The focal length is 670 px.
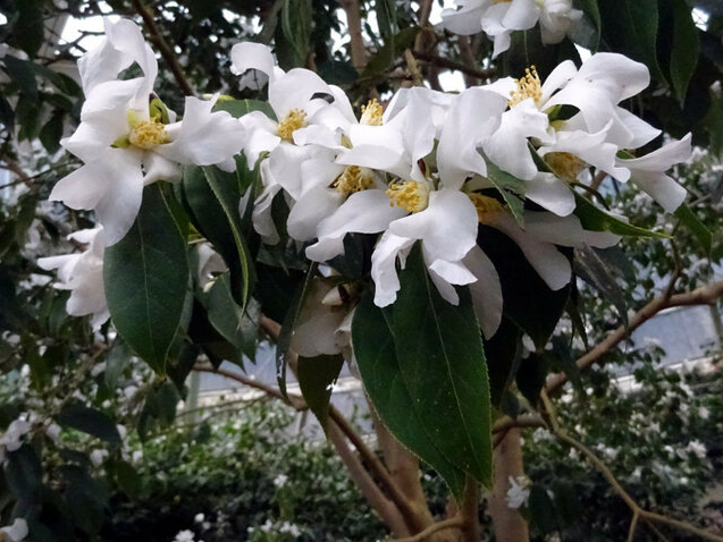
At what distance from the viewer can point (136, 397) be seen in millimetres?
1631

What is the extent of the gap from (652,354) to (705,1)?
197 cm

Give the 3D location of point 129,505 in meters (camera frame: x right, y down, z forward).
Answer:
(-0.82, 0.83, 2.38)

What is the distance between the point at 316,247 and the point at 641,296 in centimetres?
190

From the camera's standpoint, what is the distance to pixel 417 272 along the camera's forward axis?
298 mm

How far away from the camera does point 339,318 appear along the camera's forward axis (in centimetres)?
37

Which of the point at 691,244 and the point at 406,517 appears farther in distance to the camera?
the point at 691,244

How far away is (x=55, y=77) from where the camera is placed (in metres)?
0.95

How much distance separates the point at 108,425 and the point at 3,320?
26cm

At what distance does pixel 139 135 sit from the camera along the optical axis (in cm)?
32

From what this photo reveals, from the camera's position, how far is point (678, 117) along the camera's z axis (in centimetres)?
65

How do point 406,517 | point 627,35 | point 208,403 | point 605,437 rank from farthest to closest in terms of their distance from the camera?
point 208,403
point 605,437
point 406,517
point 627,35

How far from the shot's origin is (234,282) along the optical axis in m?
0.37

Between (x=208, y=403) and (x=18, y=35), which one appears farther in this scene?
(x=208, y=403)

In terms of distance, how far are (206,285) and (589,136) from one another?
333mm

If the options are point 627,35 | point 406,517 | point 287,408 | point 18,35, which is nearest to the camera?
point 627,35

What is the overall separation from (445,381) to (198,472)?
8.04ft

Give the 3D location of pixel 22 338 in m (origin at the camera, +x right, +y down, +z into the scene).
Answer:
(-0.68, 0.13, 1.34)

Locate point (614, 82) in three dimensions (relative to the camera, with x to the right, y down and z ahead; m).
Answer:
(0.12, -0.09, 0.32)

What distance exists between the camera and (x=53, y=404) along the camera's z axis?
1.55m

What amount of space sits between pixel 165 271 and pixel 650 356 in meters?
2.18

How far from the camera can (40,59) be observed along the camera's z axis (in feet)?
3.99

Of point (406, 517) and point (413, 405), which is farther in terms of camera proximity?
point (406, 517)
